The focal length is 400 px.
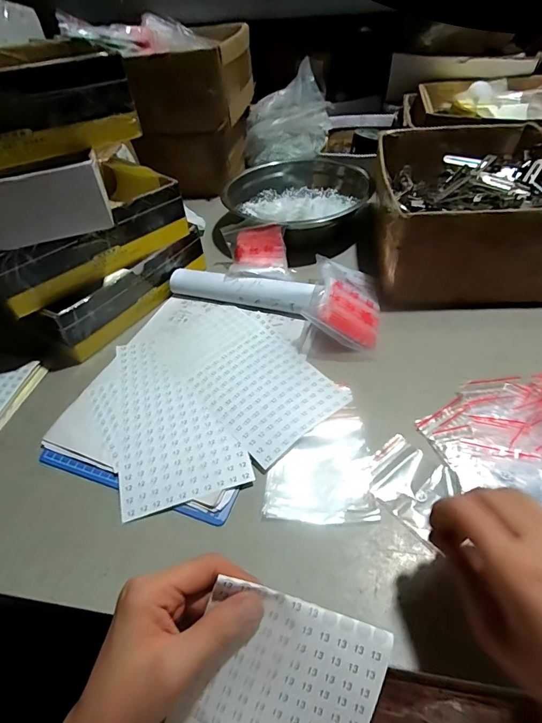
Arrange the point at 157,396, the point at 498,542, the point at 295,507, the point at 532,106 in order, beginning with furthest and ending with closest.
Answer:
1. the point at 532,106
2. the point at 157,396
3. the point at 295,507
4. the point at 498,542

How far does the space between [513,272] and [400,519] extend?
1.123 feet

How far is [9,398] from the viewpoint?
0.460 m

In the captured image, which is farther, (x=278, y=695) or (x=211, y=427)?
(x=211, y=427)

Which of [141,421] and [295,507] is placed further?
[141,421]

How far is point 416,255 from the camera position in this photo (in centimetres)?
48.6

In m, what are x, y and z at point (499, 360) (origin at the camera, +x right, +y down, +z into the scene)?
(0.271, -0.002, 0.472)

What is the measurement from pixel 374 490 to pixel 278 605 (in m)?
0.137

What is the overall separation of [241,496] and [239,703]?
14.4 centimetres

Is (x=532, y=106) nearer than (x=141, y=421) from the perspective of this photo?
No

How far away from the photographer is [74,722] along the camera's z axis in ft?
0.791

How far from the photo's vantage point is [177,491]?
367 millimetres

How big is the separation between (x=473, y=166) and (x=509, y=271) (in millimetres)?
262

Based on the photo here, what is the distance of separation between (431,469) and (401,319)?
22.1 centimetres

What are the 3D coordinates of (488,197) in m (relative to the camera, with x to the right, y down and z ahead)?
(0.315, -0.237, 0.577)

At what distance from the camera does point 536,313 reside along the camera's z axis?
512 millimetres

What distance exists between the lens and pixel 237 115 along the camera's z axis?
0.733 metres

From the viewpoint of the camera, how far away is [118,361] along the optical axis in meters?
0.489

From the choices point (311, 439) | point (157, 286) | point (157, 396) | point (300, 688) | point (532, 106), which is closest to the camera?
point (300, 688)

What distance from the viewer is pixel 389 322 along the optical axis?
520mm

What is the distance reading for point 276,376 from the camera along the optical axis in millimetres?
450

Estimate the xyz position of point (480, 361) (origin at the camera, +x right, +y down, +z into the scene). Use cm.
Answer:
(24.7, 0.0, 47.0)

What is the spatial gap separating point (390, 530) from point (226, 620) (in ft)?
0.499
